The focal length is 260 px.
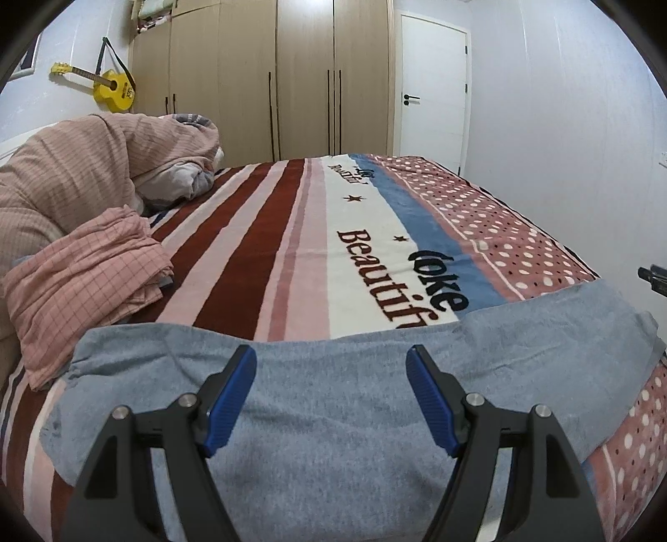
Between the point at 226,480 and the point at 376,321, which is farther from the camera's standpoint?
the point at 376,321

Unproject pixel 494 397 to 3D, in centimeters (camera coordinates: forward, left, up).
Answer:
(15.6, -12.8, -9.3)

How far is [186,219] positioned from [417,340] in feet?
1.986

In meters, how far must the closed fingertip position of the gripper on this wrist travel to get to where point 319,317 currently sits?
0.137

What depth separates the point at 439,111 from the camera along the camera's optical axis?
2077mm

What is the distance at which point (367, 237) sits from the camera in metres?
0.415

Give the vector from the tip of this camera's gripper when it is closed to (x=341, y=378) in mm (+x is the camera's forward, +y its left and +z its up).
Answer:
(57, -8, -41)

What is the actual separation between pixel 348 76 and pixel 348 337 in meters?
1.966

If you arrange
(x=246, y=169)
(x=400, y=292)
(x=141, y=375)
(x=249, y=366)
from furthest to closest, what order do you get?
(x=246, y=169)
(x=400, y=292)
(x=141, y=375)
(x=249, y=366)

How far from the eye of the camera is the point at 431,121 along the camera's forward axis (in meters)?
2.146

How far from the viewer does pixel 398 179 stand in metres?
0.742

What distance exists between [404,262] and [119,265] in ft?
1.270

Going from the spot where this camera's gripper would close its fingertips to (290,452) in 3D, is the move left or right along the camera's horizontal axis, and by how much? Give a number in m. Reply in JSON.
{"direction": "left", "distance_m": 0.025}

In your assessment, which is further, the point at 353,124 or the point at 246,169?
the point at 353,124

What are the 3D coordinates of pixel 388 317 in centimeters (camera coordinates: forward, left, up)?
(26.3, -6.0, -3.9)

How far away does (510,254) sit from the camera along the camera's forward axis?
0.359 metres

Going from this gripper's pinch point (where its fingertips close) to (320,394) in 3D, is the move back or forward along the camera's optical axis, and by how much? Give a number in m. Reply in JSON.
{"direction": "forward", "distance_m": 0.046}

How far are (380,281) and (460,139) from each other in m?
2.849

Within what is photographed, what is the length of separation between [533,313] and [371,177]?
645 mm

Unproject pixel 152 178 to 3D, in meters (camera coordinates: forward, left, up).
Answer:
(0.561, 0.519, 0.296)

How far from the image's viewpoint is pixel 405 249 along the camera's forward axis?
1.243 feet

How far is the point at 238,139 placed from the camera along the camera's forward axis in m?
1.618

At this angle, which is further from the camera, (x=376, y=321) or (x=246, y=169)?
(x=246, y=169)

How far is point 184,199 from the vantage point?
674 millimetres

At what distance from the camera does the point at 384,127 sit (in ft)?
5.573

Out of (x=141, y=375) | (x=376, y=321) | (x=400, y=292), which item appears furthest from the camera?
(x=400, y=292)

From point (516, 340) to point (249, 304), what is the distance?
29.3cm
